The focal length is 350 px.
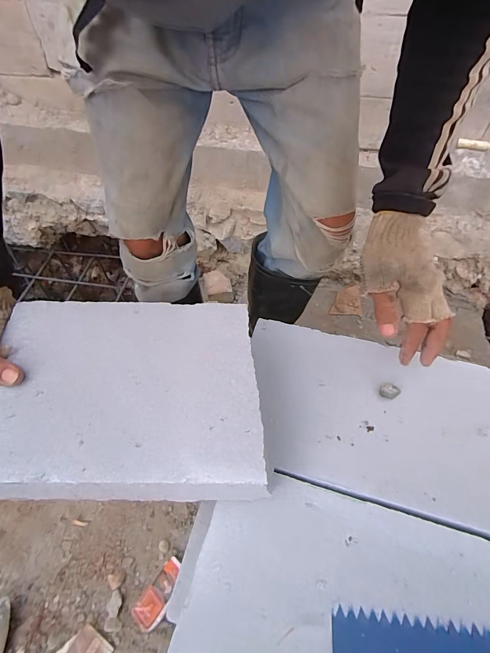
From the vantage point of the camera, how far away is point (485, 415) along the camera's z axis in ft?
1.379

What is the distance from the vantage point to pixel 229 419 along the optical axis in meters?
0.338

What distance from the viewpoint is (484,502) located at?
14.73 inches

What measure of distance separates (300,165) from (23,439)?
44.5 cm

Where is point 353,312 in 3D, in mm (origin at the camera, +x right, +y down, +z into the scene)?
(439, -55, 1398)

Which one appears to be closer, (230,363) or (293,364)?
(230,363)

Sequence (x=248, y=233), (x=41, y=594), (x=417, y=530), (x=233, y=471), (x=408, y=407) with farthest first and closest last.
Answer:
(x=248, y=233)
(x=41, y=594)
(x=408, y=407)
(x=417, y=530)
(x=233, y=471)

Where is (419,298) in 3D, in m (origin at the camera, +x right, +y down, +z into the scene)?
(0.184, -0.029, 0.364)

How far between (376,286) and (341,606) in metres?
0.314

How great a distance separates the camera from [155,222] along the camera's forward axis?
48.4 centimetres

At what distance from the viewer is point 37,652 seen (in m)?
0.628

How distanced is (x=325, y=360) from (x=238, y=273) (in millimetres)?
1050

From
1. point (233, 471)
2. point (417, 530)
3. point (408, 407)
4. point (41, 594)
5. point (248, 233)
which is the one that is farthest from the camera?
point (248, 233)

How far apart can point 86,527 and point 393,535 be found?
66.3cm

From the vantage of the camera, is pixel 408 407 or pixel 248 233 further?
pixel 248 233

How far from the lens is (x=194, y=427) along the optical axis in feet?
1.089

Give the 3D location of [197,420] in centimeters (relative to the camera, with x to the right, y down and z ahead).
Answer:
(-4.6, 9.1, 33.6)

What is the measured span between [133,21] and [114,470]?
1.564 feet

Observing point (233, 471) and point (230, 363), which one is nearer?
point (233, 471)

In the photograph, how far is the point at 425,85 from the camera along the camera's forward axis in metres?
0.337

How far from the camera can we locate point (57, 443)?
0.320 meters

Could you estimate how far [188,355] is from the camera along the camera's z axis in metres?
0.377

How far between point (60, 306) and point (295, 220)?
0.334 meters
